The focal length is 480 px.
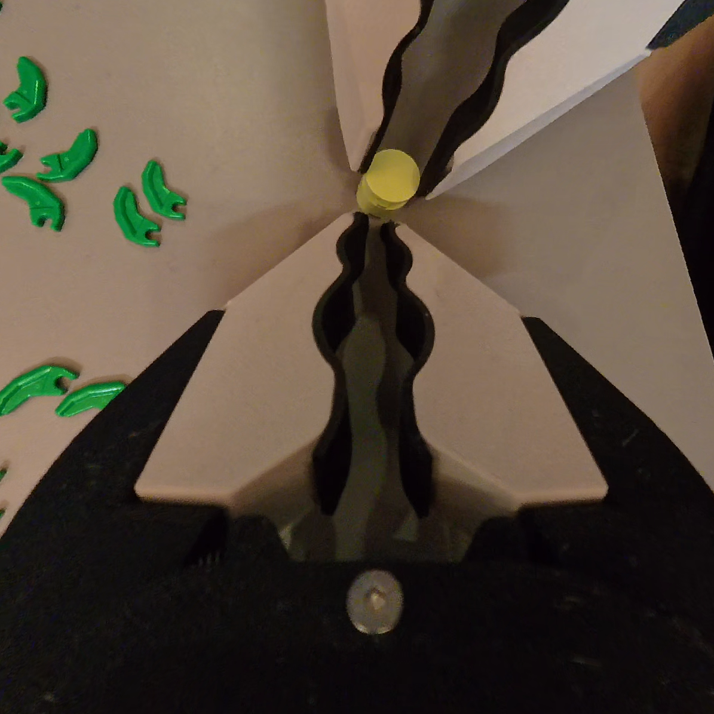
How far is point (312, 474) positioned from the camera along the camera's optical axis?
0.243 feet

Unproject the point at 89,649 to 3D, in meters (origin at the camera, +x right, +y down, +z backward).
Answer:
(-0.025, 0.027, -0.054)

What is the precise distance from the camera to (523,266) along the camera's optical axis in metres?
0.158

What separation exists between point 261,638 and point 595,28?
0.105 metres

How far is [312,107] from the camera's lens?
147mm

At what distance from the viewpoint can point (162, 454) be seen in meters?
0.075

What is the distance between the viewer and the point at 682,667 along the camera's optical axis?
0.050 m

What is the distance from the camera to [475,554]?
0.063 metres

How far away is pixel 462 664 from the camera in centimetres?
5.1

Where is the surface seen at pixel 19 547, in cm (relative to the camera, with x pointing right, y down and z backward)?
(-4.0, 2.2, -6.6)

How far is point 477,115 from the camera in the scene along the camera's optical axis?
98mm

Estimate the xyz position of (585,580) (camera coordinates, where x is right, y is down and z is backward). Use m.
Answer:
(0.025, 0.023, -0.056)

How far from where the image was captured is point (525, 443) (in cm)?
7.3
